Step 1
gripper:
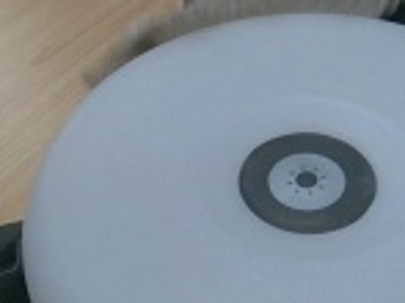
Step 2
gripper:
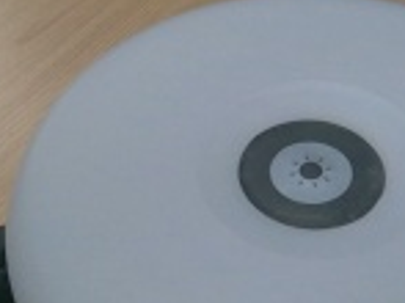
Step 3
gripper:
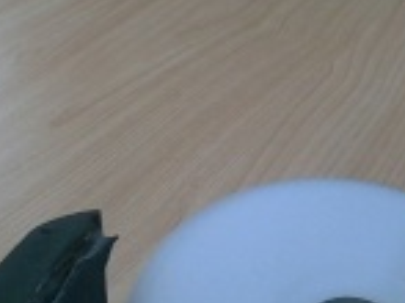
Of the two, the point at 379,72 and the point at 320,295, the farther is the point at 379,72.
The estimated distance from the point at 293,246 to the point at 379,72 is 297 mm.
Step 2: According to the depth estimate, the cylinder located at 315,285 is 59 mm from the camera.
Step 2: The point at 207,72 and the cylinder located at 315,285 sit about 33 mm from each other.
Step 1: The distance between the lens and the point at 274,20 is 93 mm.
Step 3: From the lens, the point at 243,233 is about 103 mm away.
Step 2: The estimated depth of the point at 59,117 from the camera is 77 mm.
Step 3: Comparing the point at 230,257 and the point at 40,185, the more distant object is the point at 40,185.
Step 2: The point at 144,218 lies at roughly 66 mm from the camera.
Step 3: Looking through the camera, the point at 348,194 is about 117 mm away.
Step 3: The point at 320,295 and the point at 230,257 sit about 16 mm from each other.
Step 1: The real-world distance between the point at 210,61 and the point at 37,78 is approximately 226 mm.
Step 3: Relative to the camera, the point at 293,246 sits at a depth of 101 mm.
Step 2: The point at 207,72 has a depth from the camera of 80 mm.
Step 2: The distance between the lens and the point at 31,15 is 315 mm.
